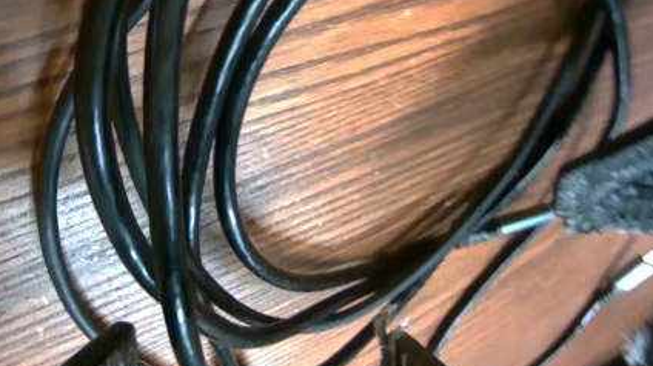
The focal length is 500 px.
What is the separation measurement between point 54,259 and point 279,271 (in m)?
0.064

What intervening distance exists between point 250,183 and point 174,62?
0.050 m

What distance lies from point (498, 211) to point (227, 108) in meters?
0.125

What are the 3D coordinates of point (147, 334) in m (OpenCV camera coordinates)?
(-0.052, 0.044, 0.140)

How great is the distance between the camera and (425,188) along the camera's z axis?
16.8cm

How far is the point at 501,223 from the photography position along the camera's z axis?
198 mm

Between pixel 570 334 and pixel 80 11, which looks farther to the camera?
pixel 570 334

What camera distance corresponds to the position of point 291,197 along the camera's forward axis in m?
0.140

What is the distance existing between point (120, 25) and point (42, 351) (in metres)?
0.090

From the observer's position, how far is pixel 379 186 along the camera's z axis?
15.6cm

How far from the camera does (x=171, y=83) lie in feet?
0.277

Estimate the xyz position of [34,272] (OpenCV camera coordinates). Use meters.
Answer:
(-0.068, 0.021, 0.110)

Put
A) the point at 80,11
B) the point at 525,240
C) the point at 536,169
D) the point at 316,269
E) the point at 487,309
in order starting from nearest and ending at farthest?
1. the point at 80,11
2. the point at 316,269
3. the point at 536,169
4. the point at 525,240
5. the point at 487,309

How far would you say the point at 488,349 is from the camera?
0.893 feet

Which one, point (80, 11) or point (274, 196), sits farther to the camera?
point (274, 196)

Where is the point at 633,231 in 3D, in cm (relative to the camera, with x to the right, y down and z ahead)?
(7.7, 1.2, 13.7)

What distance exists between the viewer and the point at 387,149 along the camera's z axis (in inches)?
5.84

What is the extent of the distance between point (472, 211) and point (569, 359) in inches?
8.61

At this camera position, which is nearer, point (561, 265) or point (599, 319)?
point (561, 265)

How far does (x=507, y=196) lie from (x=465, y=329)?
0.087 m

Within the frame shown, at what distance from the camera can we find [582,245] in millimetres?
256

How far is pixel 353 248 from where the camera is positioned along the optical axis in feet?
0.547

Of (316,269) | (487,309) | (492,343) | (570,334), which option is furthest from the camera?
(570,334)
